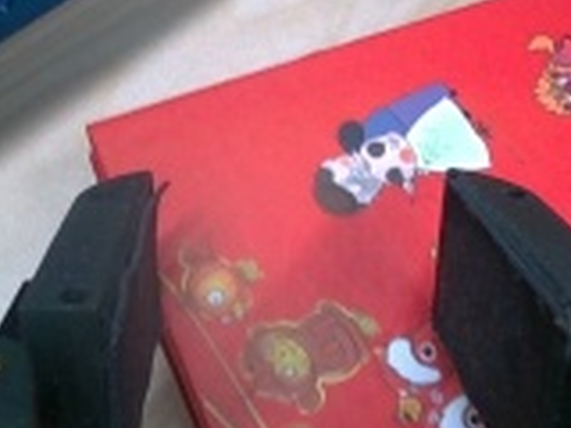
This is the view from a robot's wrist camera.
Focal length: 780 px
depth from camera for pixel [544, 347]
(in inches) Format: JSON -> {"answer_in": 3.0}
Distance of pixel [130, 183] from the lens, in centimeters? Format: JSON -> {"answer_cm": 9.6}
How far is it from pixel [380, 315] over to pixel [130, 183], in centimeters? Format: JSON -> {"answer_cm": 3.6}
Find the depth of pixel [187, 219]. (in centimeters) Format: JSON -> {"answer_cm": 10.4}
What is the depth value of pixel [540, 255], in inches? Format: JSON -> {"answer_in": 3.1}
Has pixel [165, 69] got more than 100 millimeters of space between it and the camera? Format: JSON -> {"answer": true}
